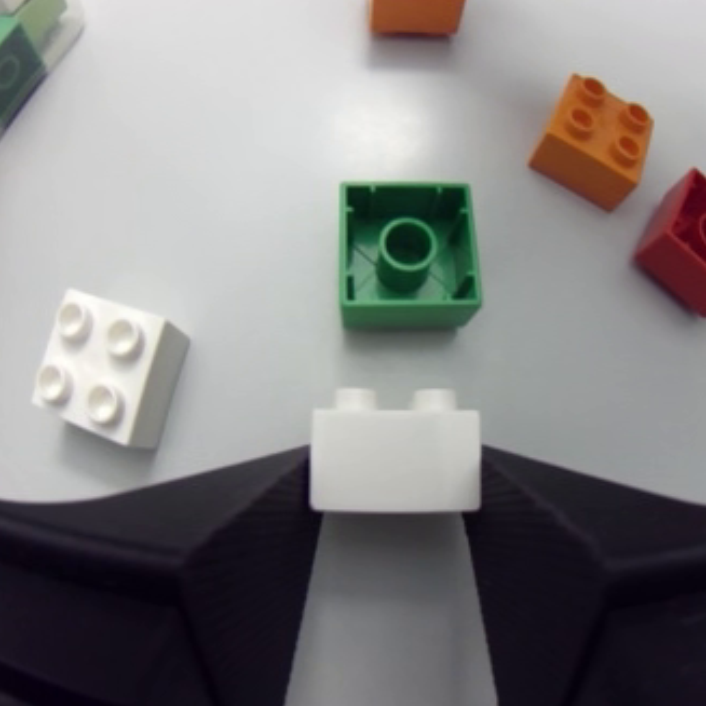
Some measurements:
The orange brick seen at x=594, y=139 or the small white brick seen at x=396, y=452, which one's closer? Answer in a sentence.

Out of the small white brick seen at x=396, y=452 and the orange brick seen at x=594, y=139, closest to the camera is the small white brick.

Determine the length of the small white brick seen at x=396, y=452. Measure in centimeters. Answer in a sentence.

The estimated length of the small white brick seen at x=396, y=452 is 3.2 cm.

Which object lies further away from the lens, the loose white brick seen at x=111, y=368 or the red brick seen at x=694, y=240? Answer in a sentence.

Of the loose white brick seen at x=111, y=368 and the red brick seen at x=694, y=240, the camera is farther from the red brick.

